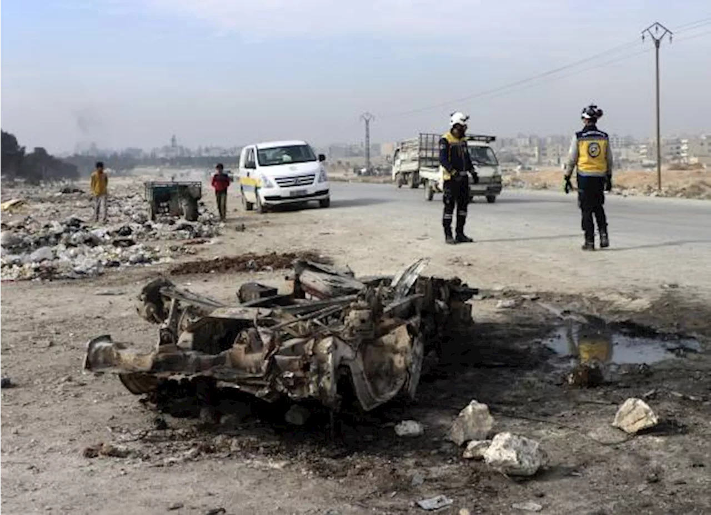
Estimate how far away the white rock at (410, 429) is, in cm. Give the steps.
Endpoints: (394, 428), (423, 428)
Physical span ≈ 18.0 cm
Span in pixels = 423 − 394 = 29 px
Focal length ≈ 850 px
Depth = focal length × physical span ÷ span in pixels = 850 × 18.0 ÷ 29 = 527.6 cm
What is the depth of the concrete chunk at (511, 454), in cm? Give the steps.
Endpoints: (483, 455), (546, 455)
Physical span ≈ 32.8 cm
Span in pixels = 546 − 483 = 63 px
Depth = focal length × physical span ÷ span in pixels = 850 × 32.8 ÷ 63 = 442.5 cm
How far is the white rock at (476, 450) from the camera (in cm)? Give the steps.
Endpoints: (463, 457), (491, 441)
Physical span ≈ 17.9 cm
Span in pixels = √((491 − 463)² + (457 − 441)²) = 32 px
Depth = focal length × physical span ÷ span in pixels = 850 × 17.9 ÷ 32 = 475.5 cm
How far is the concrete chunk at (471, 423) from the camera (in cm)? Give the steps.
Endpoints: (486, 404), (457, 445)
Physical span ≈ 29.0 cm
Span in pixels = √((486 − 457)² + (445 − 404)²) = 50 px
Depth = focal length × physical span ÷ span in pixels = 850 × 29.0 ÷ 50 = 493.0 cm
